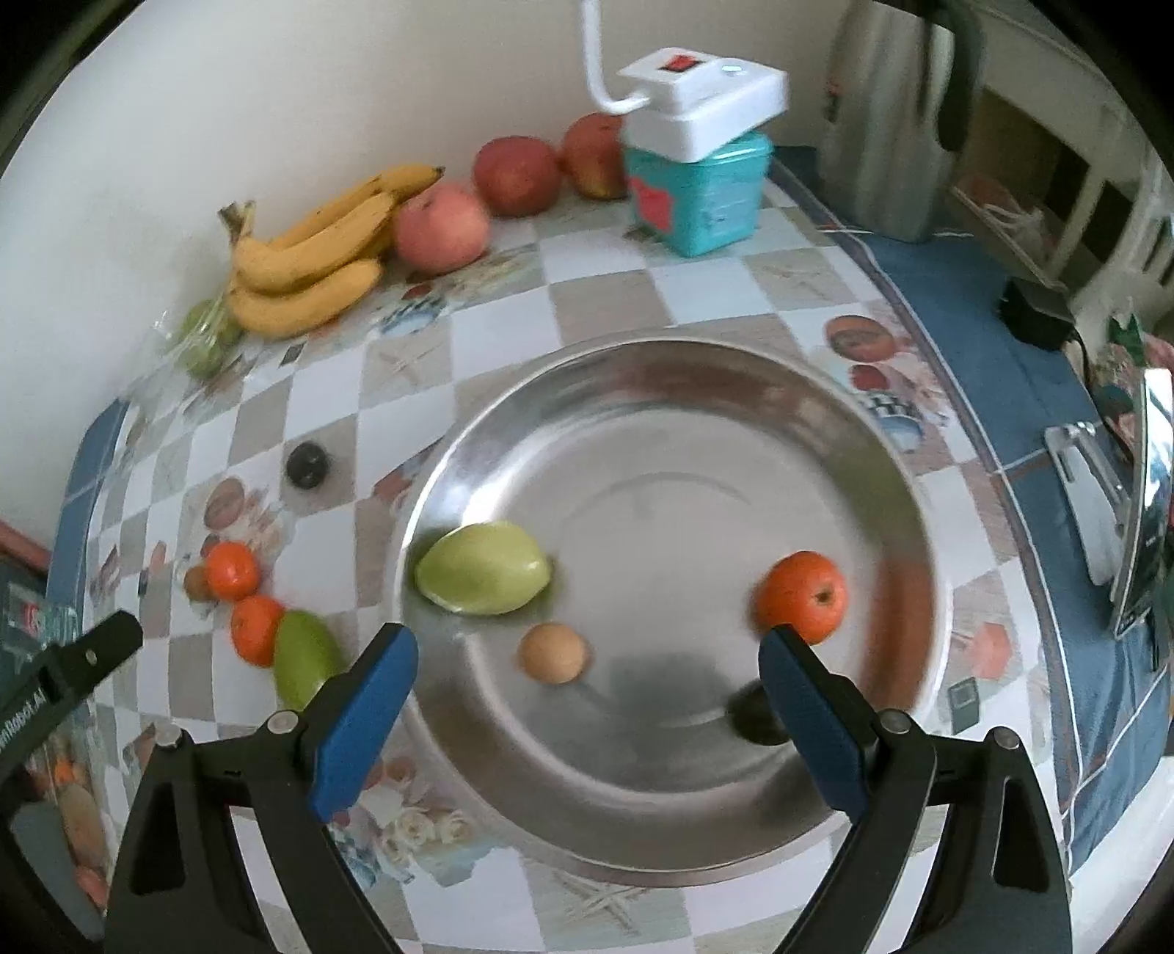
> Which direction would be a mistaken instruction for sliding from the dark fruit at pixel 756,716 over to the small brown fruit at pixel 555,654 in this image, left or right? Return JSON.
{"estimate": "right"}
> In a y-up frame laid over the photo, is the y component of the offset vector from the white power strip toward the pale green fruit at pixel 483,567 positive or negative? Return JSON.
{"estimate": "negative"}
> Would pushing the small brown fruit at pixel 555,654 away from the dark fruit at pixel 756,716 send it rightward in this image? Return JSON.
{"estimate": "no"}
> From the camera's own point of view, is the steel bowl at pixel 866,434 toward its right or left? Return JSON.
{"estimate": "right"}
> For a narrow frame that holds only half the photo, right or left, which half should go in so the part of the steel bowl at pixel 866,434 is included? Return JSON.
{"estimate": "right"}
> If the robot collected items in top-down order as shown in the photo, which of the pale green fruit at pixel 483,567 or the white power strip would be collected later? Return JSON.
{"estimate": "the pale green fruit"}
